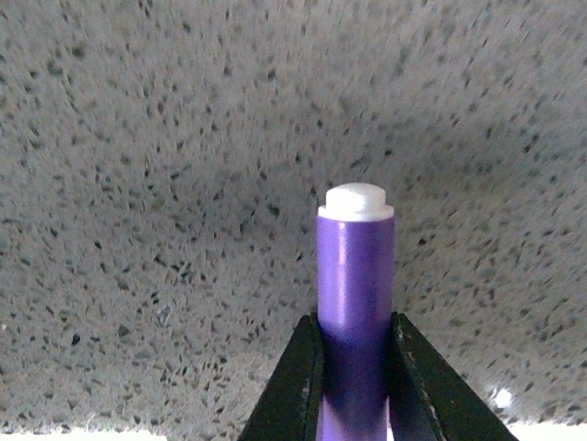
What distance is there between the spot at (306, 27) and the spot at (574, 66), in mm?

about 61 mm

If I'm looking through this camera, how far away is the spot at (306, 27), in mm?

about 101 mm

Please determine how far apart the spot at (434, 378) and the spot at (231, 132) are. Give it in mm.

about 64 mm

